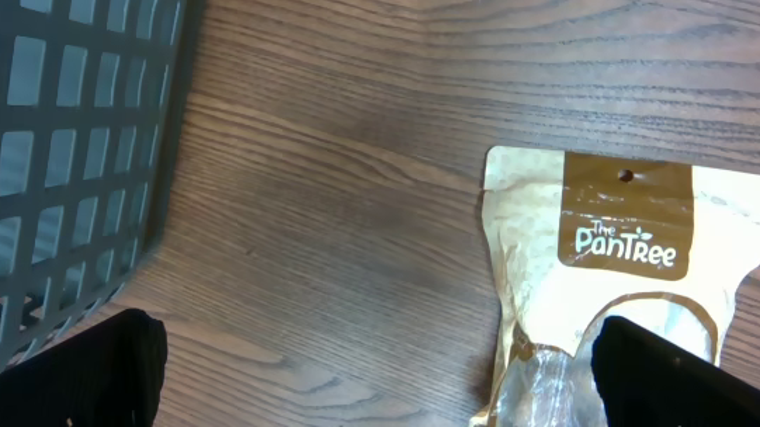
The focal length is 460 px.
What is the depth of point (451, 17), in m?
0.277
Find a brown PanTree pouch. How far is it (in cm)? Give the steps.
Position in the image: (630, 238)
Opposite edges: (496, 286), (733, 299)
Span in pixels = √((733 − 496)² + (299 − 286)²) = 237 px
Real span ≈ 13.1 cm
Depth = focal length × real span / span in pixels = 460 × 13.1 / 237 = 25.4 cm
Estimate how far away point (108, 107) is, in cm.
22.2
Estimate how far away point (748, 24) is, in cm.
24.7
